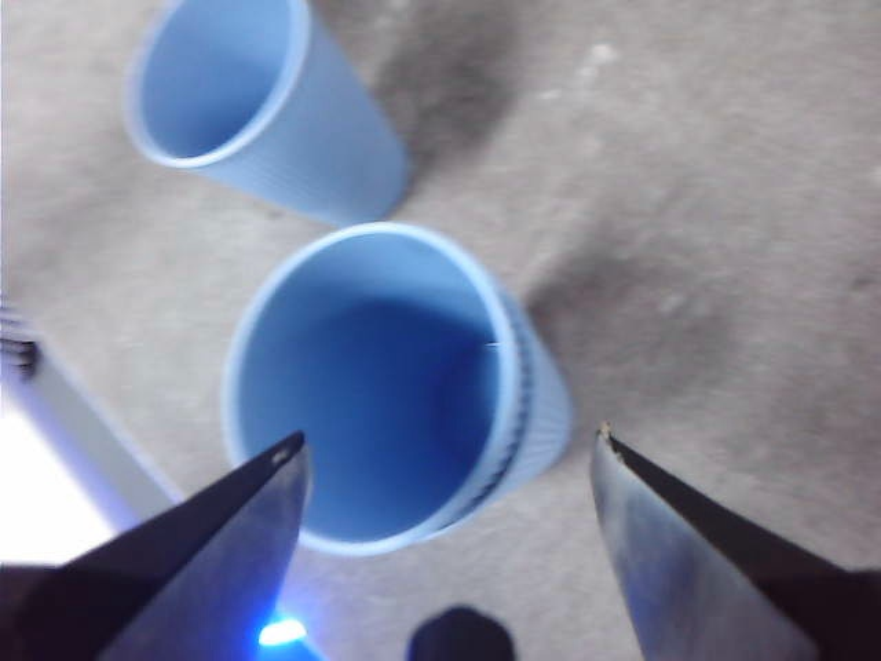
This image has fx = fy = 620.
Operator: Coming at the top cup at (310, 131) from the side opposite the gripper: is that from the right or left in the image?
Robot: Left.
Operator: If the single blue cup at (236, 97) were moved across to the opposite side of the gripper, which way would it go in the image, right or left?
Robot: Right.
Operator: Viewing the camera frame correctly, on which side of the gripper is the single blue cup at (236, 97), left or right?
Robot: Left.
